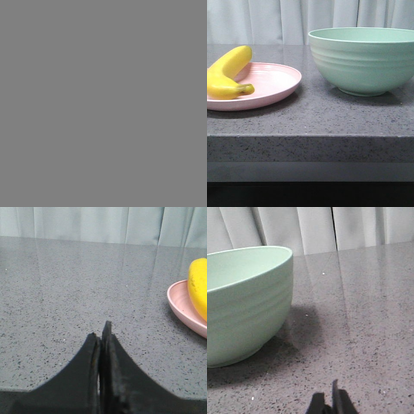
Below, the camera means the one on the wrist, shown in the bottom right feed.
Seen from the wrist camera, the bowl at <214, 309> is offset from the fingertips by 9.3 centimeters left.
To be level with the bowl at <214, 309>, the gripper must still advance 12.1 centimeters.
